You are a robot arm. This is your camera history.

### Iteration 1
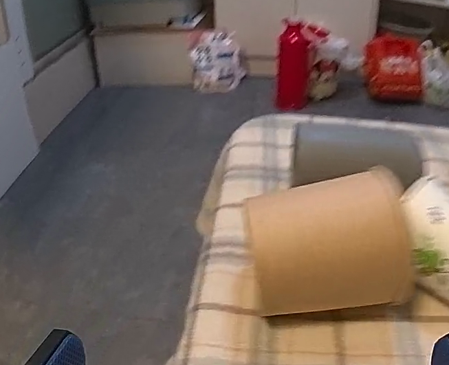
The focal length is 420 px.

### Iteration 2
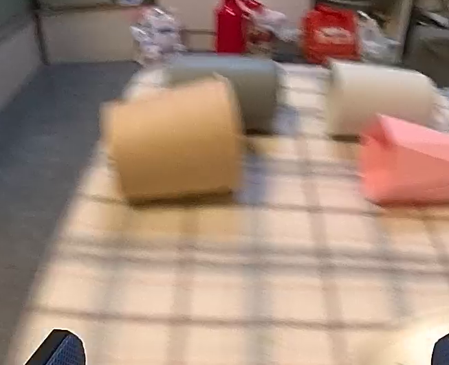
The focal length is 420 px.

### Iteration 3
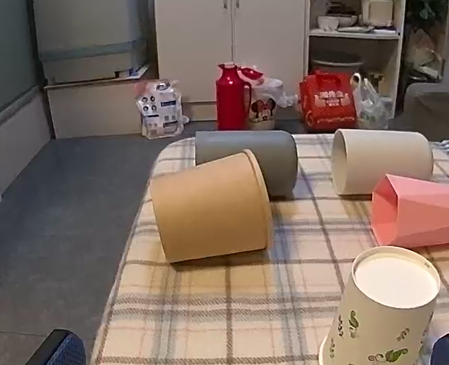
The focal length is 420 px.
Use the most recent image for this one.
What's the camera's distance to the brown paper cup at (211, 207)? The depth is 0.33 m.
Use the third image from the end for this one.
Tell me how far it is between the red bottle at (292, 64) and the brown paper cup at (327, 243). I'd say 1.44 m.
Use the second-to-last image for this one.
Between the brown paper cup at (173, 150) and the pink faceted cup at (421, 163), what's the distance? My estimate is 0.18 m.
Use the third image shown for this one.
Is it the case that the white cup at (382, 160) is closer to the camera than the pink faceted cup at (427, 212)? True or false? false
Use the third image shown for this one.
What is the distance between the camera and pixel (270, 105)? Roughly 1.83 m from the viewpoint.
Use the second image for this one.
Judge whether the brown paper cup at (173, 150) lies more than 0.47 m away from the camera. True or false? false
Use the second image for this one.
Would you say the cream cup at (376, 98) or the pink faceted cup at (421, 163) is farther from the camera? That would be the cream cup.
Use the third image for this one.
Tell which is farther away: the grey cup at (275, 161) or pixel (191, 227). The grey cup at (275, 161) is further away.
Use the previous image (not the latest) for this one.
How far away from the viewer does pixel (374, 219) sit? 0.31 m or so.
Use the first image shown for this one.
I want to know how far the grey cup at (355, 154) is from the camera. Somewhere near 0.30 m.
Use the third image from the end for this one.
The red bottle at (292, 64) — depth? Estimated at 1.56 m.
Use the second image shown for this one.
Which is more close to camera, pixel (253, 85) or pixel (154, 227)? It's pixel (154, 227).
